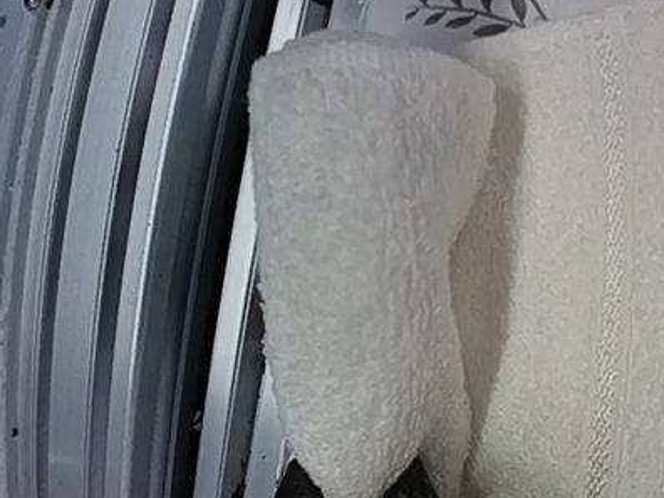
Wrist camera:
Depth estimate for the spot at (324, 124), please. (in m) A rough figure will do. Leave out the unit. 0.08
What's the distance from my viewpoint to the spot at (197, 386), in m? A rough figure will do. Leave out the unit. 0.16
From where the camera is, is the spot at (10, 463) the more distant one compared to the spot at (334, 319)? Write 1 for yes and 0 for no. 1
Could you figure out which of the spot at (435, 465) and the spot at (118, 363) is farther away? spot at (118, 363)
What's the as-the-crow-flies distance from the spot at (10, 463) to the spot at (334, 319), in m? A rough figure will do. Leave out the unit. 0.18
